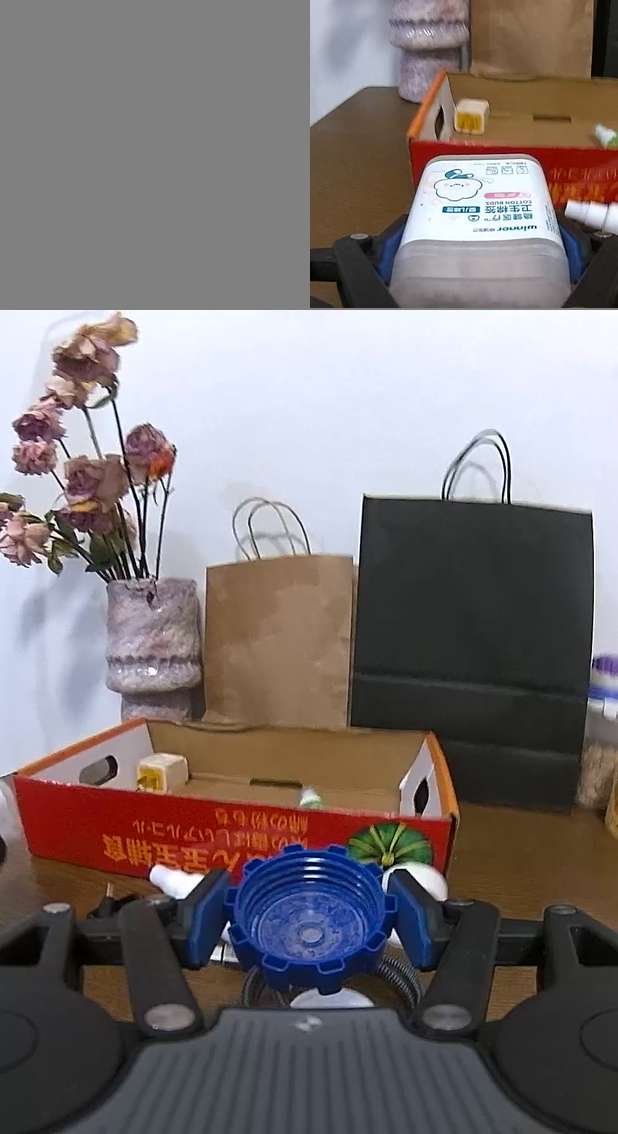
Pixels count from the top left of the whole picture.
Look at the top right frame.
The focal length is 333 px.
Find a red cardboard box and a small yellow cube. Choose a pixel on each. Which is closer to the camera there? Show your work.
Red cardboard box: at (573, 175), depth ≈ 27.4 cm
Small yellow cube: at (471, 115), depth ≈ 42.9 cm
Compare the depths: 27.4 < 42.9
Closer to the camera: red cardboard box
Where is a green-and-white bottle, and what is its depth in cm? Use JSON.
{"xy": [611, 135], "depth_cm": 39.2}
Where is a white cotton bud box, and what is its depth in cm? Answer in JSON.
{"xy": [480, 220], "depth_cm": 11.8}
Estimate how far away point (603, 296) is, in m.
0.066
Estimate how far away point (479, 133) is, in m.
0.439
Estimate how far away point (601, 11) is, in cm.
48.7
